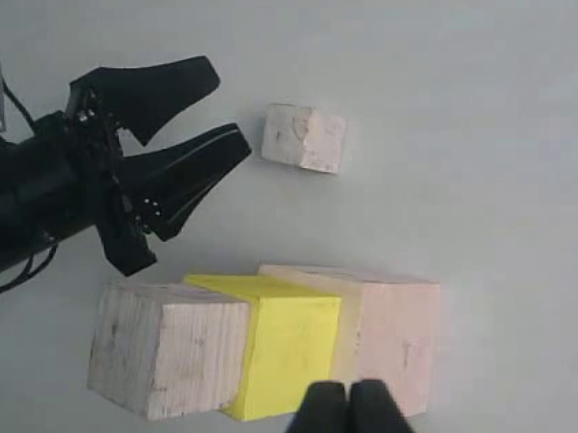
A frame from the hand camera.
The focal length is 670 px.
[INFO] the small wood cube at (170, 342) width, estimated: 0.070 metres
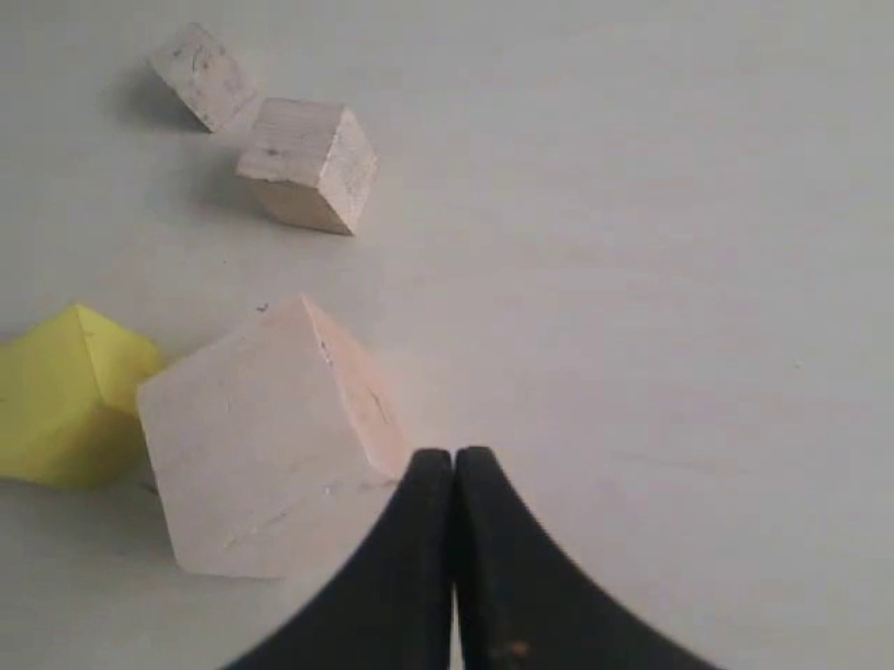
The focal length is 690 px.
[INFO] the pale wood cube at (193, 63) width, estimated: 0.038 metres
